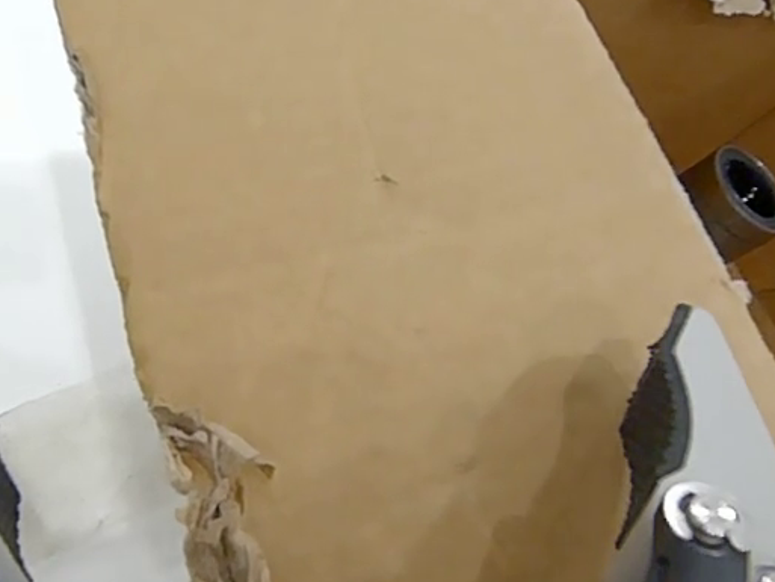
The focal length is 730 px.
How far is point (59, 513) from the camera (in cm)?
22.3
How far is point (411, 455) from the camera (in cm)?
11.5
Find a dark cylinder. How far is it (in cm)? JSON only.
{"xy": [748, 197], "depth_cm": 35.4}
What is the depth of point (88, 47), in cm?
13.7
